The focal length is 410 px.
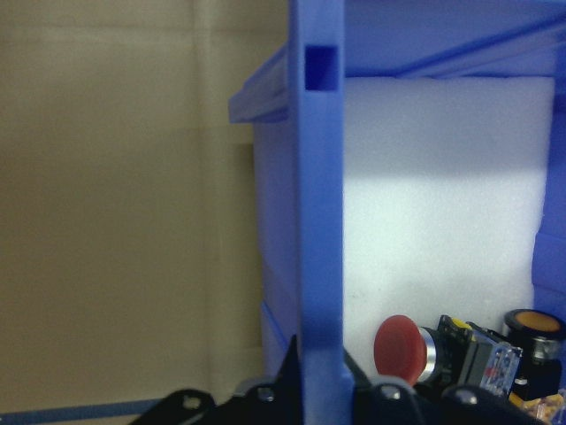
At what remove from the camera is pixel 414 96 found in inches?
10.44

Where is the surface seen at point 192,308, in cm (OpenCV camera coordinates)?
(-6.4, 6.6, 27.8)

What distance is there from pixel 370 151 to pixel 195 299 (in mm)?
153

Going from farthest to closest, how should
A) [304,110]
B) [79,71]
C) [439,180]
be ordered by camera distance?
[439,180], [79,71], [304,110]

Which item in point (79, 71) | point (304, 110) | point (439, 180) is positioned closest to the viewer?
point (304, 110)

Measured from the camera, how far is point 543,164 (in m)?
0.295

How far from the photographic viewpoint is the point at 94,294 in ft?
0.861

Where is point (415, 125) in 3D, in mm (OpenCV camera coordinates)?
(85, -57, 269)

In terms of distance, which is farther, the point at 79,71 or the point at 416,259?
the point at 416,259

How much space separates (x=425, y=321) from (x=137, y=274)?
20.4 cm

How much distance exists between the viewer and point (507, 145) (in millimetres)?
286

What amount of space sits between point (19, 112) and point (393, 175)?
23.2 cm

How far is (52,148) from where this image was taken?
0.243m

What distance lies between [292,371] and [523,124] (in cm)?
25.5

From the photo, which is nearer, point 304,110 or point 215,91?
point 304,110

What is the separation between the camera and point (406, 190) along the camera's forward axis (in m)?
0.276

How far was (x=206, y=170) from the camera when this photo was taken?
0.859 feet

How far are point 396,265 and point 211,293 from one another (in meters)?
0.129

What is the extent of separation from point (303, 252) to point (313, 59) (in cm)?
5.1

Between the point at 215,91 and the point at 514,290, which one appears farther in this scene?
the point at 514,290

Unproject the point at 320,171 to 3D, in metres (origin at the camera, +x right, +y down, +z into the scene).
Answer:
(0.009, -0.011, 0.109)

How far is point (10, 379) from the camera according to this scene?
0.850ft

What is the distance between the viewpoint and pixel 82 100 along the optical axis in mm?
243
